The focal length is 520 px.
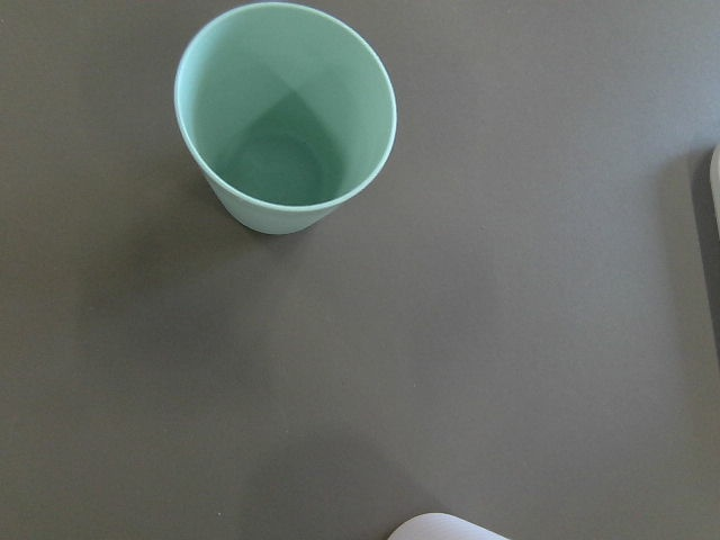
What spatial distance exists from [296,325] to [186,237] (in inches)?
2.60

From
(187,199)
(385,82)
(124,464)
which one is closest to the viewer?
(385,82)

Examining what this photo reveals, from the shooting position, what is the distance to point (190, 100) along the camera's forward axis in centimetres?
18.7

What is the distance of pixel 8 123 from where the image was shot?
23.5 cm

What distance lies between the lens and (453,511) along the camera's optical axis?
0.835 feet

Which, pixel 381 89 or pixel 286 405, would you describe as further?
pixel 286 405

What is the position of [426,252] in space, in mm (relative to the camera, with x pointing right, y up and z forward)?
(34, 11, 270)

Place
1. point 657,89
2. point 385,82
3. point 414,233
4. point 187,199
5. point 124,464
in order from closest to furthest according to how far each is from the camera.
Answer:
point 385,82 < point 124,464 < point 187,199 < point 414,233 < point 657,89

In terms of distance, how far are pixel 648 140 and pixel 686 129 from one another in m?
0.030

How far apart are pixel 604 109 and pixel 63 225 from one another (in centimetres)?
29.6

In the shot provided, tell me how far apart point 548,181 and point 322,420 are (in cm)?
17.8

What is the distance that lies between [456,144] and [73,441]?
0.762 ft

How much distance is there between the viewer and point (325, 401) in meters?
0.248

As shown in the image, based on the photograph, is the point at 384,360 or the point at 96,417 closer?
the point at 96,417

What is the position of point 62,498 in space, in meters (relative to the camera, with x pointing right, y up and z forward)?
(-0.125, -0.095, 0.219)

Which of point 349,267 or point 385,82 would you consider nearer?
point 385,82

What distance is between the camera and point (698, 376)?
0.296m

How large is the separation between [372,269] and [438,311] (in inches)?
1.57

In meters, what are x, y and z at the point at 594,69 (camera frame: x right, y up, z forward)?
(0.139, 0.121, 0.310)

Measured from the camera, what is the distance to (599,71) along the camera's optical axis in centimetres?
31.1

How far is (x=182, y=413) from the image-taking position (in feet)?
0.767

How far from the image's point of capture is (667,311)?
29.8 centimetres

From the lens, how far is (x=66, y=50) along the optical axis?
245mm
